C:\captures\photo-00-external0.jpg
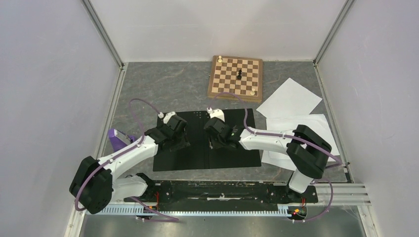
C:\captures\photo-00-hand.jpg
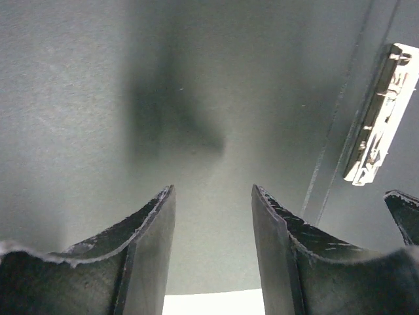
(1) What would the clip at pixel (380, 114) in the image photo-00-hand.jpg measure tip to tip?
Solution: 10.3 centimetres
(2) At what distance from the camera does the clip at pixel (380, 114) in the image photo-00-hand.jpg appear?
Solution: 19.8 centimetres
